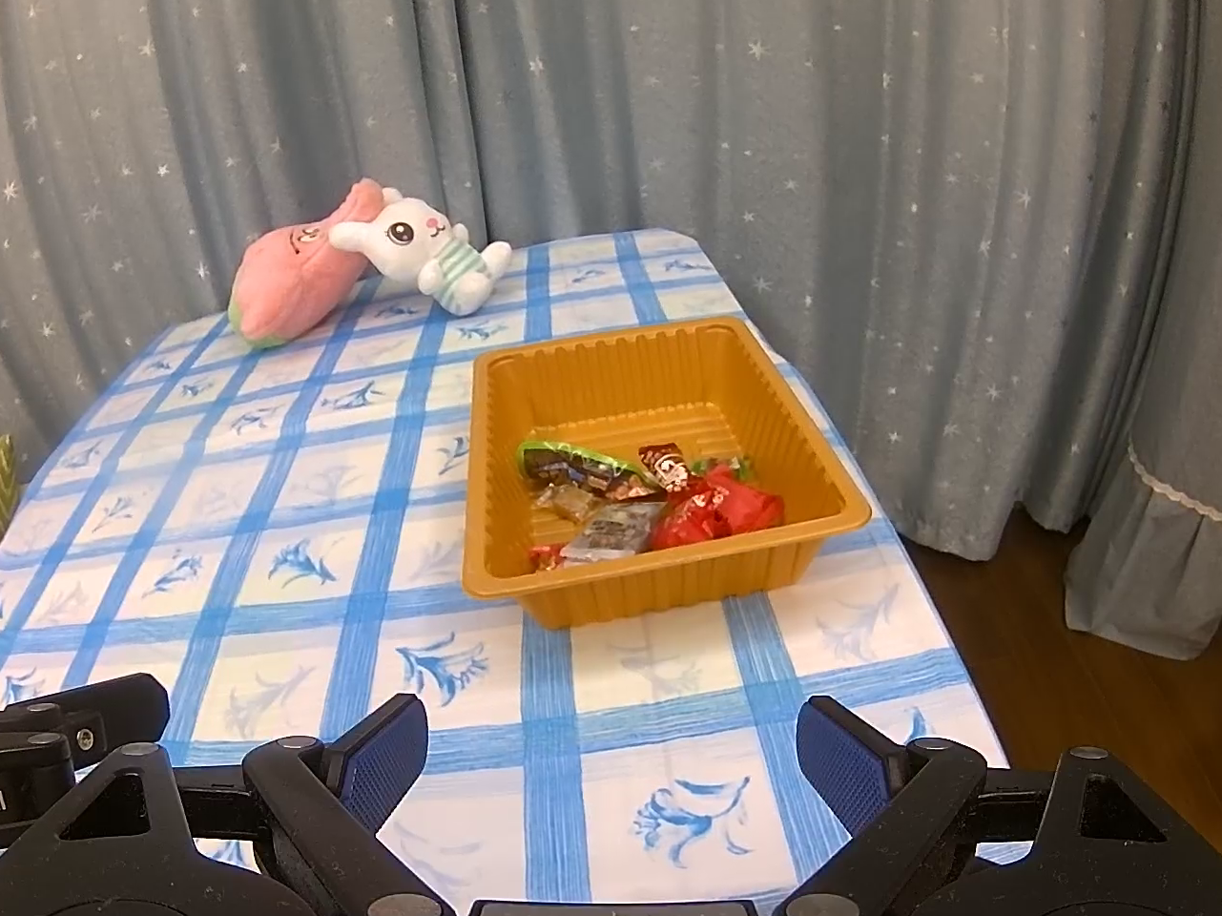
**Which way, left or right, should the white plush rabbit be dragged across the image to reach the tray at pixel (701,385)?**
right

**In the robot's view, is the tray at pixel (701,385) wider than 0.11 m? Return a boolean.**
true

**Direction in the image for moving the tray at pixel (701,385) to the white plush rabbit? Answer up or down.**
up

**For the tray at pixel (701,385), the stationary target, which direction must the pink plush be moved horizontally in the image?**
right

